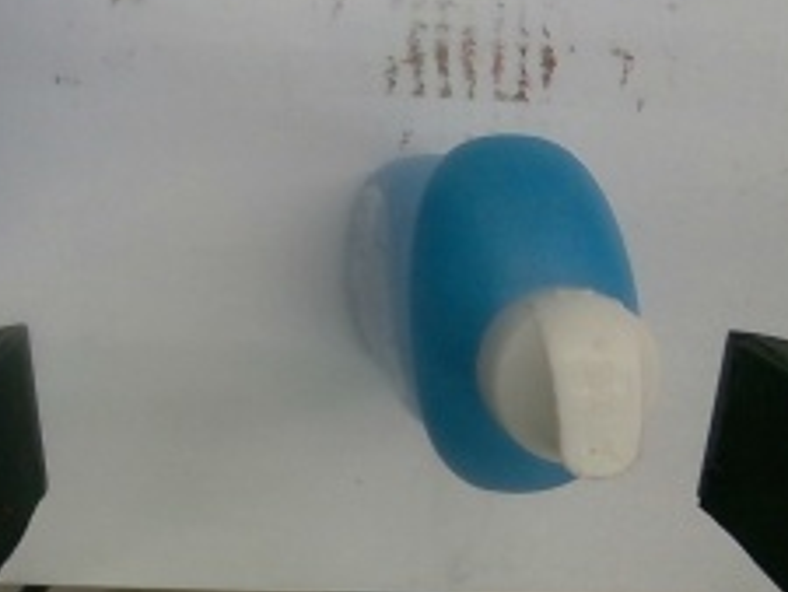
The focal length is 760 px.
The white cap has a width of three centimetres.
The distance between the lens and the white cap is fourteen centimetres.
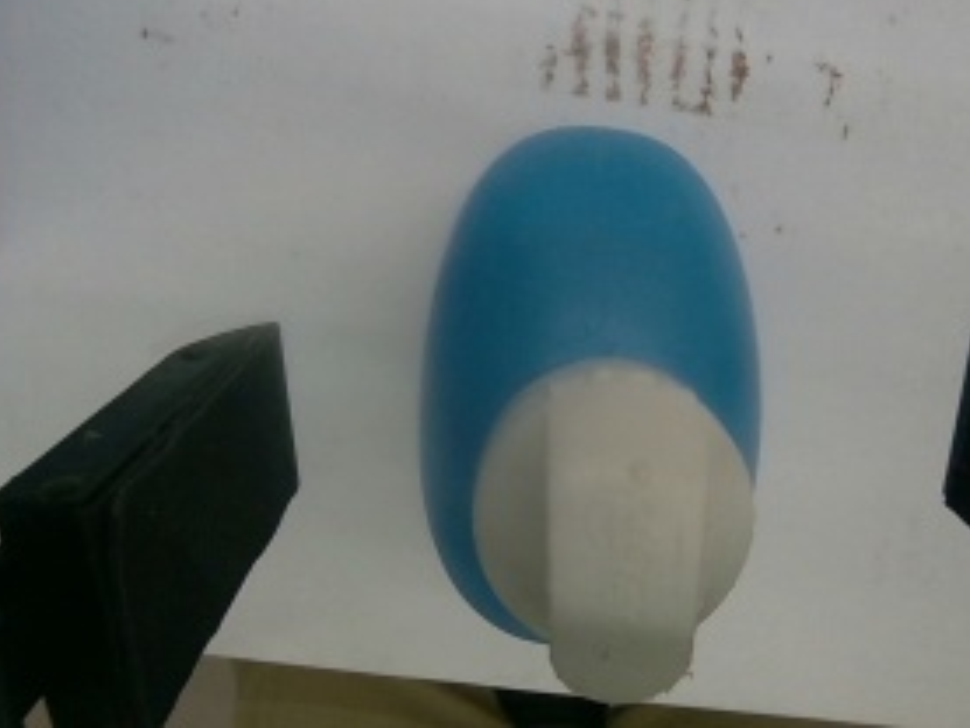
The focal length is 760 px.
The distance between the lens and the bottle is ten centimetres.
